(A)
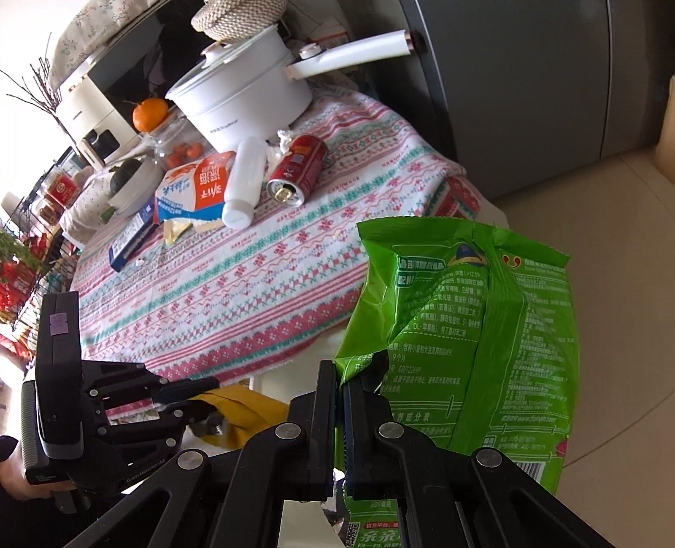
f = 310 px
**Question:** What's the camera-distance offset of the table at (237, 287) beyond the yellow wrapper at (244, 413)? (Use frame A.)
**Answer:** 148 millimetres

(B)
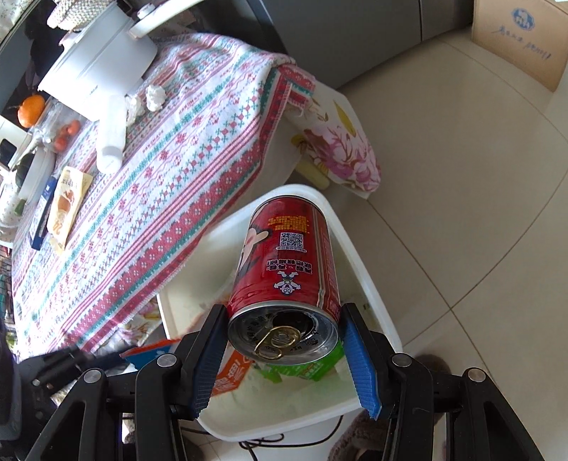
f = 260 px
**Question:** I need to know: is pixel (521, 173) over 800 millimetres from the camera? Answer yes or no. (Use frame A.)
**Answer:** No

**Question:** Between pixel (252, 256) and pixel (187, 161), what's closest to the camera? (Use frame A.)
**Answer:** Pixel (252, 256)

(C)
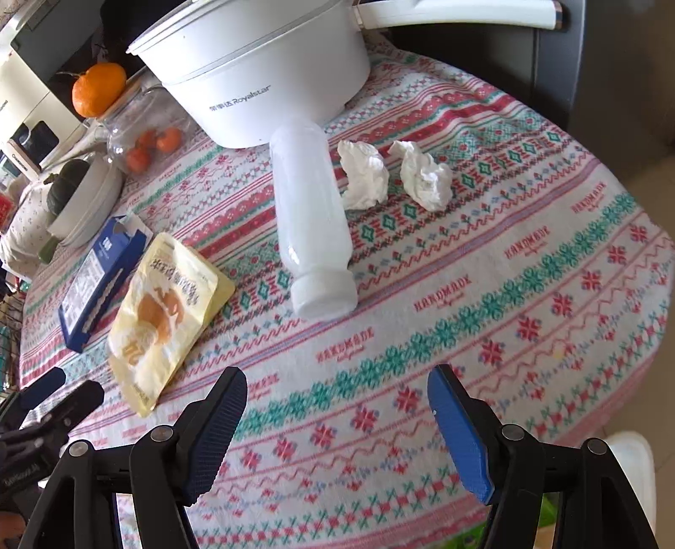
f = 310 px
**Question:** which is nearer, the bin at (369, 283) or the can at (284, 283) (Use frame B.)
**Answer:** The can

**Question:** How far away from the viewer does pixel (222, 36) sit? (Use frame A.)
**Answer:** 393 millimetres

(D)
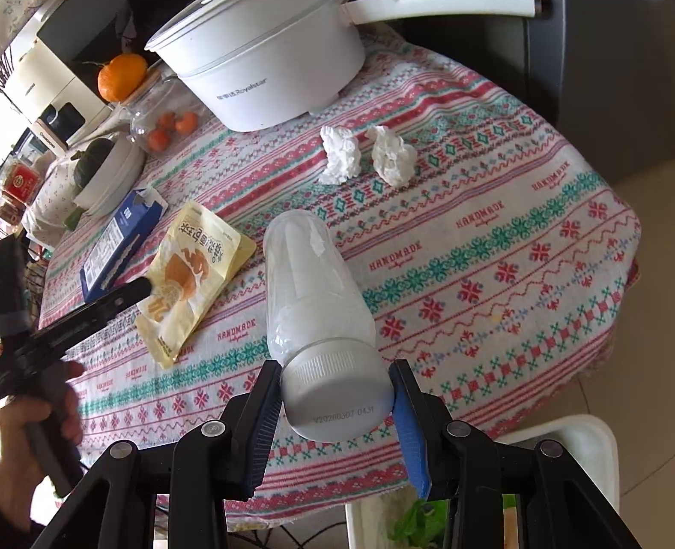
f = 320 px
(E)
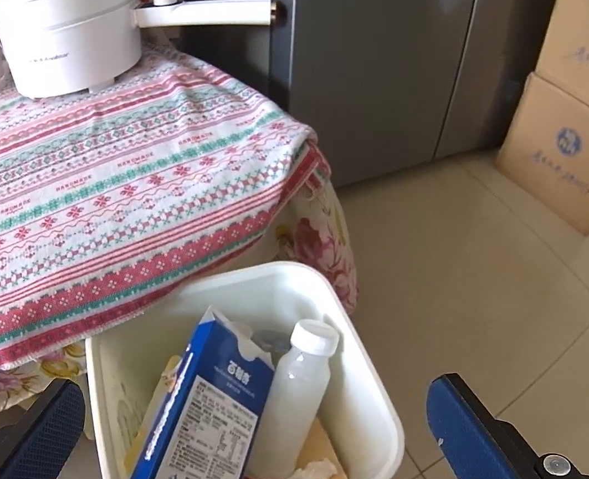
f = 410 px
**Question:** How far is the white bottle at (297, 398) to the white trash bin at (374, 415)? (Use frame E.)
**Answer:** 73 millimetres

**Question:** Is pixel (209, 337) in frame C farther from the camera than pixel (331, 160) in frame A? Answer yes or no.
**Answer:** No

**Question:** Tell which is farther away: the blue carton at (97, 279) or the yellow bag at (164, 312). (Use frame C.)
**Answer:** The blue carton

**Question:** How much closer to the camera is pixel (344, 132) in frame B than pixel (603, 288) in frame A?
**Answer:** 101 millimetres

